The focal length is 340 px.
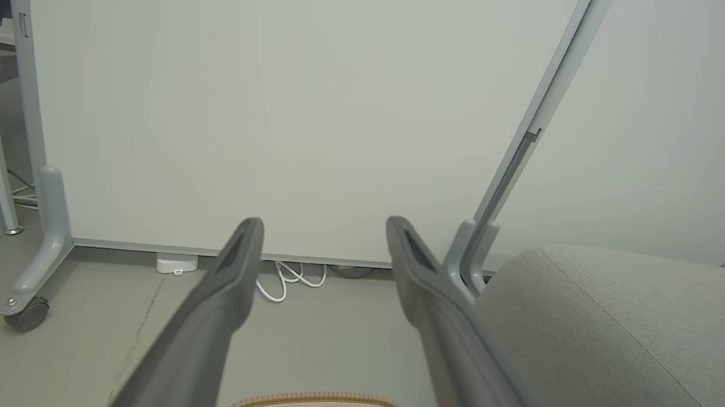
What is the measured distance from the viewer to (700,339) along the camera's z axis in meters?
0.447

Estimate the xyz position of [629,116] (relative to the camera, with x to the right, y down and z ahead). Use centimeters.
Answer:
(66.0, -21.7, 84.8)

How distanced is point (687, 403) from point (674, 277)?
30.0 cm

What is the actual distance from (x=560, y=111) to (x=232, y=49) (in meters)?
0.734

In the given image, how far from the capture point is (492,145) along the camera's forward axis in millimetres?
806

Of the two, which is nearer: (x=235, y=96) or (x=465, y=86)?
(x=235, y=96)

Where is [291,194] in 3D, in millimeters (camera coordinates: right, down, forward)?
(-161, -19, 741)

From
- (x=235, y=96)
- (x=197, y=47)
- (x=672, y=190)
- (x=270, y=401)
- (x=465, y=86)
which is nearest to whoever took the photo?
(x=270, y=401)

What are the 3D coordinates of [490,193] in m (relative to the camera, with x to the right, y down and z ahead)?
(0.330, -0.026, 0.884)

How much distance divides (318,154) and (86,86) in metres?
0.443

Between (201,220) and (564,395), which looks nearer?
(564,395)

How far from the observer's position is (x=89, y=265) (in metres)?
0.704

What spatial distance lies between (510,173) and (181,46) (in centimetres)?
78.4

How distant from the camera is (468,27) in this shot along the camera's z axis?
65.4cm

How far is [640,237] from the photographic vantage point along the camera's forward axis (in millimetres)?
1104

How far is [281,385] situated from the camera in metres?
0.606

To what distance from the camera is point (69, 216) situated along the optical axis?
640mm

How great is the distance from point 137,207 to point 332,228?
434mm

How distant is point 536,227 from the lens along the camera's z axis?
98.4 centimetres

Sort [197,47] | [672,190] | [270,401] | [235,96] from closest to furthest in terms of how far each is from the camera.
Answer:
[270,401], [197,47], [235,96], [672,190]

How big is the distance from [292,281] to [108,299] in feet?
1.348

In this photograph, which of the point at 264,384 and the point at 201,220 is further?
the point at 201,220

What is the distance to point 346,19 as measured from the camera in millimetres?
593
